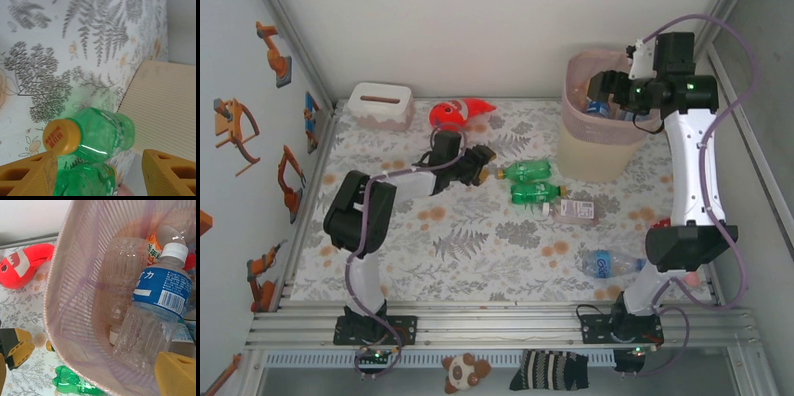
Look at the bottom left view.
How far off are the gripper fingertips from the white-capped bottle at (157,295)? Around 14.6 centimeters
